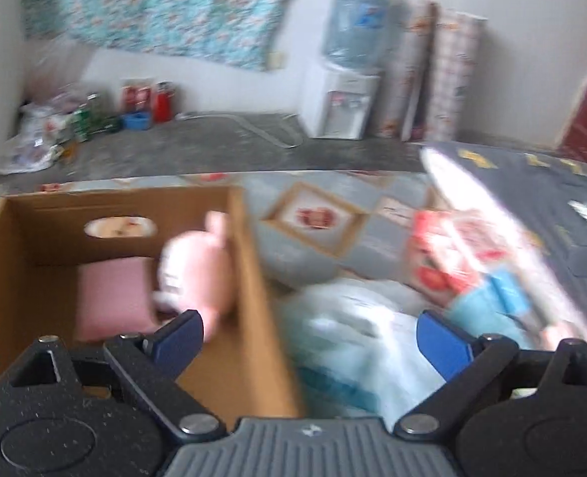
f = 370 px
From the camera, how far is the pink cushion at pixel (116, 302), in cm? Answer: 35.1 cm
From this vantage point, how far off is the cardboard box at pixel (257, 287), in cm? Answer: 31.3 cm
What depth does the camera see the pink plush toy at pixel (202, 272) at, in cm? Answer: 35.2 cm
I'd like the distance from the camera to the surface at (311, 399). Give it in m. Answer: 0.278 m
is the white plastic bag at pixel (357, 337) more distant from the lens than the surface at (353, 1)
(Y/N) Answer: N
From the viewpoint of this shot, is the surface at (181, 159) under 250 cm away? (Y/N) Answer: Y
